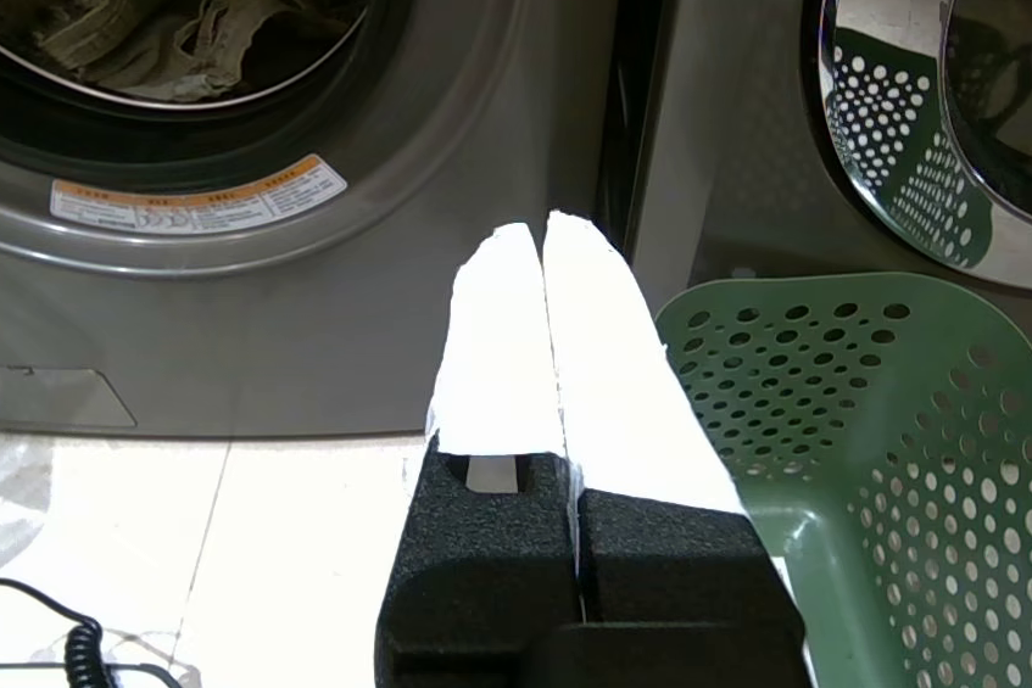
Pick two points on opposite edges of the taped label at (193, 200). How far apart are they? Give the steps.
Actual size ~ 24.4 cm
Opposite edges: (53, 215), (346, 185)
Size in the image = sqrt((346 - 53)**2 + (215 - 185)**2) = 295 px
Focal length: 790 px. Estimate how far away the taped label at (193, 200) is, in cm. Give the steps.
Distance = focal length * actual size / size in the image = 790 * 24.4 / 295 = 65.3 cm
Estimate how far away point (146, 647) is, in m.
0.726
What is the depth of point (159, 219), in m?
0.638
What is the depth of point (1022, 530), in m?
0.547
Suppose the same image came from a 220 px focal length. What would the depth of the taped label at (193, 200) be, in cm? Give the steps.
Distance = focal length * actual size / size in the image = 220 * 24.4 / 295 = 18.2 cm
